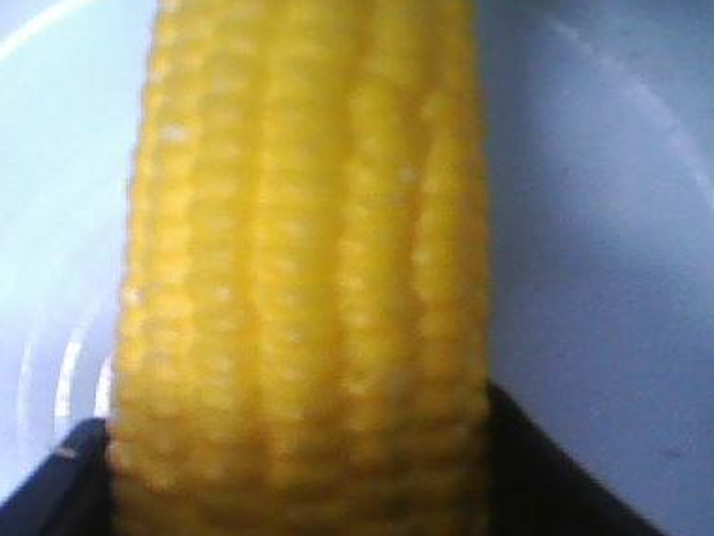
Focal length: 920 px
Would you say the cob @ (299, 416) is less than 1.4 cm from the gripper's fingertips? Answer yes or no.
no
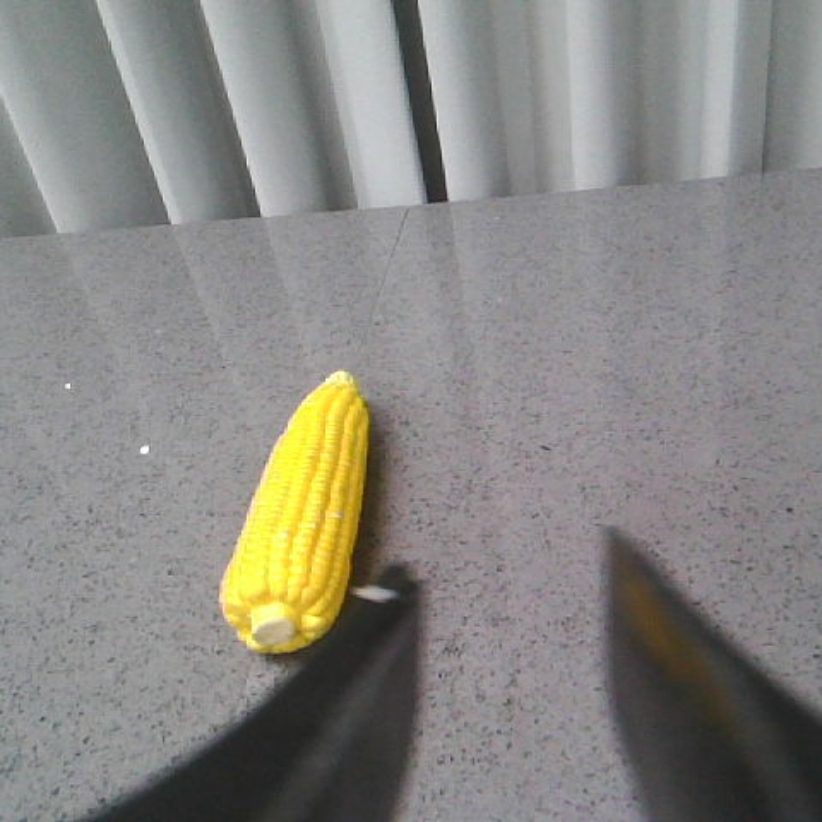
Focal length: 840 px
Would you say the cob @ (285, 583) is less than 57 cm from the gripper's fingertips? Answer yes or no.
yes
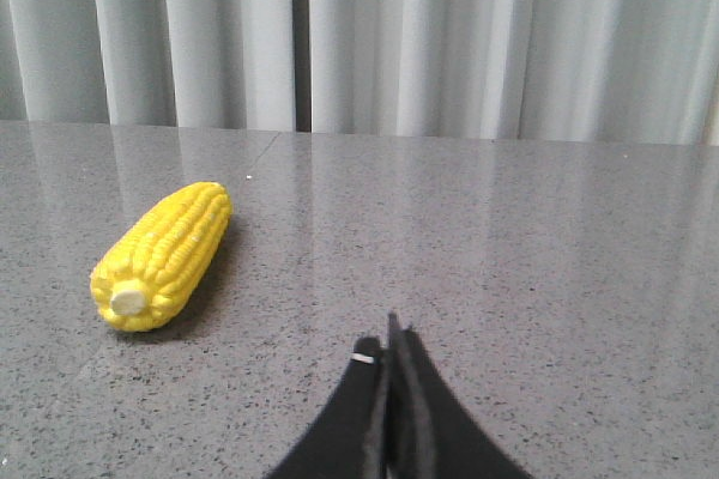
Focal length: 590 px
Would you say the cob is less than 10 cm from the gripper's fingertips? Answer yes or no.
no
